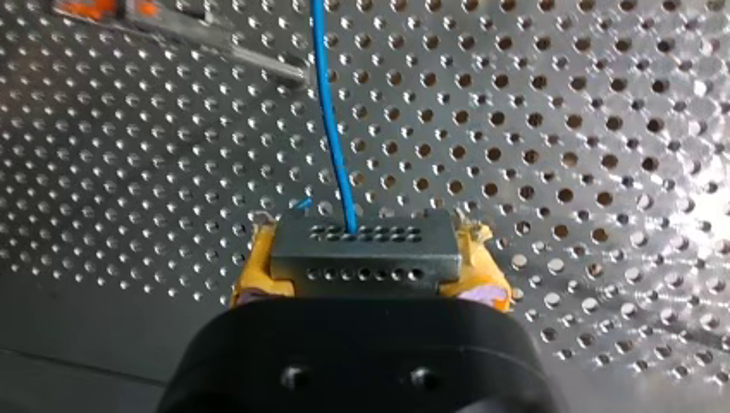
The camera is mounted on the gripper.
Question: Where along the depth axis is pixel column 556, row 376, counting from the camera, in centimetres? Roughly is fine.
Answer: 30 centimeters, roughly.

Question: Could you estimate how far pixel column 653, row 272 is from the camera, in centimetres? Roughly is fine.
Answer: 28 centimeters or so.

Question: Is pixel column 536, row 260 less than 20 centimeters from the camera?
Answer: no

Question: If I'm looking through this camera, how far away is pixel column 18, row 74, in centimetres? Roughly is fine.
Answer: Estimated at 37 centimeters.

Question: Say which is more distant from the camera: pixel column 315, row 267 or pixel column 618, row 164.
Answer: Looks like pixel column 618, row 164.

